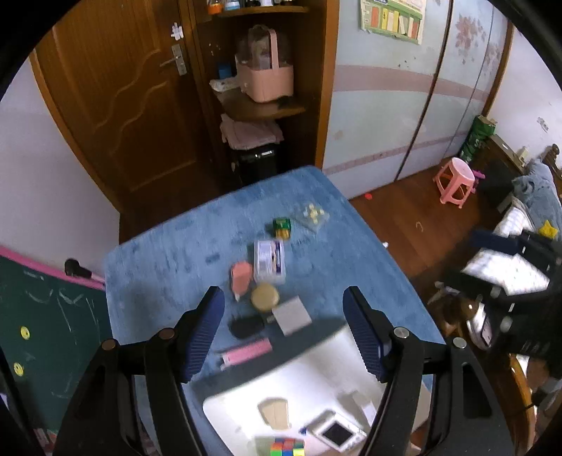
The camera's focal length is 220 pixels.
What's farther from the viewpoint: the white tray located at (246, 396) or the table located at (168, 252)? The table lies farther out.
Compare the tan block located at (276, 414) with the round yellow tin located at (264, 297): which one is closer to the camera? The tan block is closer.
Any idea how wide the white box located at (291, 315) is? 5.5 cm, roughly.
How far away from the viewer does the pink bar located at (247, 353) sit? About 33.1 cm from the camera.
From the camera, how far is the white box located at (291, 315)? I'd estimate 35.5 cm.
